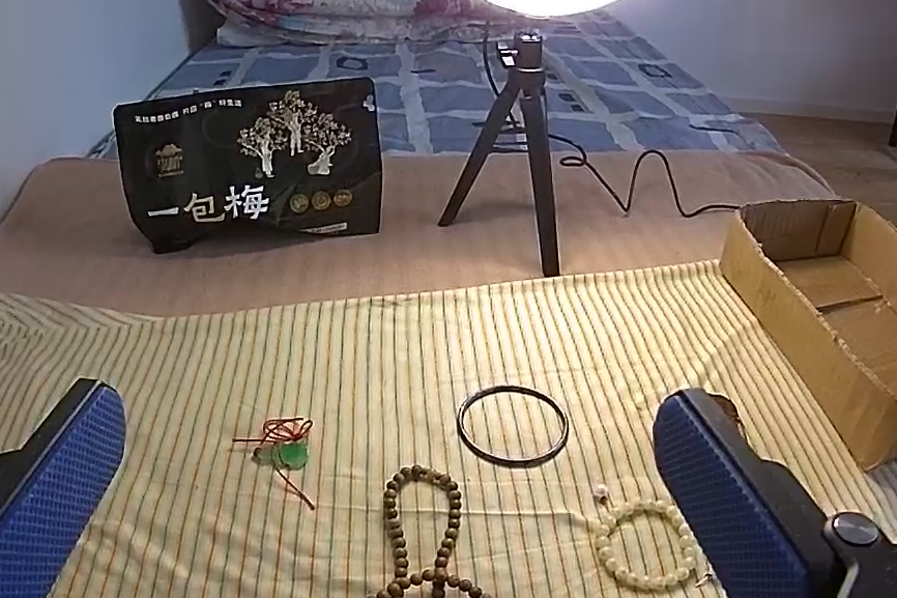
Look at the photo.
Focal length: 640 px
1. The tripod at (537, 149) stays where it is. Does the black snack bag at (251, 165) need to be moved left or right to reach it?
right
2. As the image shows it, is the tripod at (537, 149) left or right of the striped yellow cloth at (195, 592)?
right
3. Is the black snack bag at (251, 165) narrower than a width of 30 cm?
yes
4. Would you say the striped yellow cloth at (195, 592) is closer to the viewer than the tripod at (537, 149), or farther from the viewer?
closer
